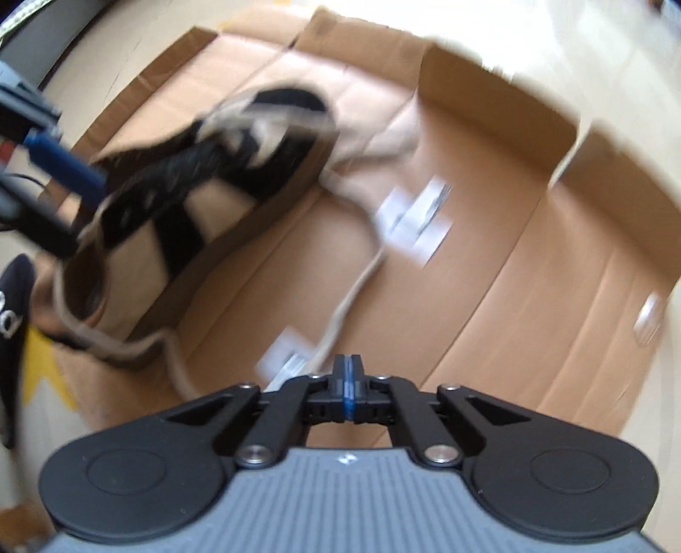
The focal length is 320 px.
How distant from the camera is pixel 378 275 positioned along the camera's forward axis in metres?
0.188

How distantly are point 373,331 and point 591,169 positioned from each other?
19.6 centimetres

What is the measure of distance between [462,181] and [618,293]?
0.473 feet

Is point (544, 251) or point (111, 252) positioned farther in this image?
point (544, 251)

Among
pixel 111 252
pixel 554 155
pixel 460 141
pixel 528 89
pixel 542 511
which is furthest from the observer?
pixel 460 141

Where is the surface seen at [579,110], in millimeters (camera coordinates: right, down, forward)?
(231, -176, 221)

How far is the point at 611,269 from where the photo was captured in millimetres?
174

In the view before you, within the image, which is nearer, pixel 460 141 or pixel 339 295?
pixel 339 295

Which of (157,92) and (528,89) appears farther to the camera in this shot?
(157,92)

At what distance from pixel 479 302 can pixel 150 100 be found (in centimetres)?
38.5

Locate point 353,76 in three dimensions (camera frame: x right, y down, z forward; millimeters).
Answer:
(3, -183, 235)

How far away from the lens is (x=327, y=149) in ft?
0.644

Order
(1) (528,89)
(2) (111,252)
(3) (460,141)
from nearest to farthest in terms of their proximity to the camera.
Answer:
(2) (111,252) < (1) (528,89) < (3) (460,141)

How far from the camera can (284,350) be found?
0.181 m

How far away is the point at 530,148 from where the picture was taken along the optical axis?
0.618ft

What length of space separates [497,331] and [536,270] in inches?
1.96

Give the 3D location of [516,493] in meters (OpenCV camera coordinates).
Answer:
(0.026, 0.033, 0.037)

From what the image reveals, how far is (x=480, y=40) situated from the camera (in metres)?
0.253

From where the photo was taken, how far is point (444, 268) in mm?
186

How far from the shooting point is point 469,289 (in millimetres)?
181

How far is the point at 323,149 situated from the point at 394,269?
90 millimetres

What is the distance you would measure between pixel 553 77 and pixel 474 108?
16.3 cm

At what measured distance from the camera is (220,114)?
158 millimetres
